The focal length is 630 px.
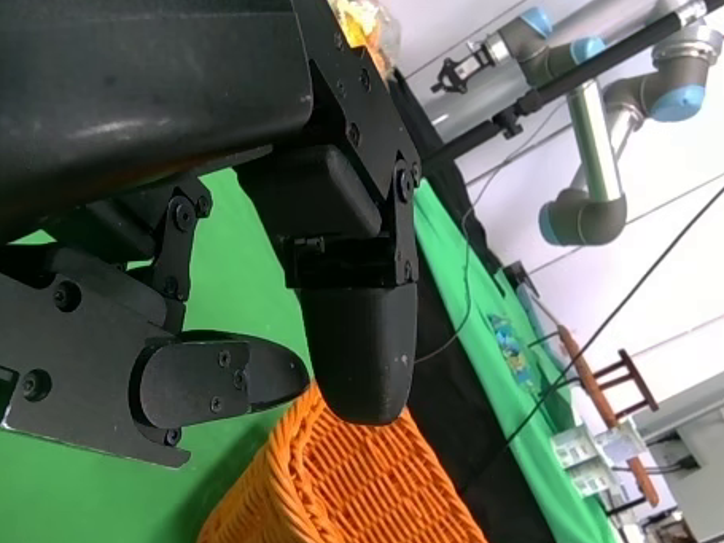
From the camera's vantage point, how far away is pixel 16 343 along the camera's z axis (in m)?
0.076

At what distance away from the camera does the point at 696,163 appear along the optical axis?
1733 millimetres

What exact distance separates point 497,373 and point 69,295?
0.872 meters

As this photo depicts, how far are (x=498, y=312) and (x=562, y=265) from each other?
33.52 inches

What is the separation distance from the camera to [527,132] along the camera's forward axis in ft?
5.814

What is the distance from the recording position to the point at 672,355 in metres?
1.850

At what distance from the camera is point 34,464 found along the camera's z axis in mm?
246

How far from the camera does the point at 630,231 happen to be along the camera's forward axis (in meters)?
1.803

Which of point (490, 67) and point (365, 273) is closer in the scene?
point (365, 273)

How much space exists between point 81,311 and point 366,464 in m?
0.355

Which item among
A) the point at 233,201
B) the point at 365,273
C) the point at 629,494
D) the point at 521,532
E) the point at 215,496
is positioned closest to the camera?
the point at 365,273

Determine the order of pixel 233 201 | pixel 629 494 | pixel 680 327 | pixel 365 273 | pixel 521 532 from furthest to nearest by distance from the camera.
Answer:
pixel 680 327, pixel 629 494, pixel 521 532, pixel 233 201, pixel 365 273

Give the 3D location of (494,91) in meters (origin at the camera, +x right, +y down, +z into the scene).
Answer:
(0.314, -0.428, 1.535)

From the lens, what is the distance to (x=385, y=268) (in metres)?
0.128

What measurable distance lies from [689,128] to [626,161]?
172mm

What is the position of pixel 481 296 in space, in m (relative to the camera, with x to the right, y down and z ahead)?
(0.194, 0.043, 1.041)

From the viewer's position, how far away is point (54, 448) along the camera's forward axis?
26.0 centimetres

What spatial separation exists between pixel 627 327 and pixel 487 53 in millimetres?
949

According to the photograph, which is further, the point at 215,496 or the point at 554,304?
the point at 554,304

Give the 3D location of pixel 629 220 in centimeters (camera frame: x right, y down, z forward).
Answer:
(74.7, -14.1, 180.1)

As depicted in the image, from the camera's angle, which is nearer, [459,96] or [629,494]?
[629,494]

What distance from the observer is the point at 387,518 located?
0.415 metres

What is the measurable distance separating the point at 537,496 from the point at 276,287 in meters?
0.586
